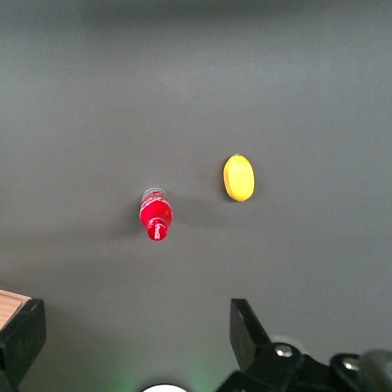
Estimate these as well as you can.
The side-to-side move that centers the gripper on the bottle at <156, 214> is 1.2 centimeters right.
The z-distance from the camera to the bottle at <156, 214> is 44.9 centimeters.
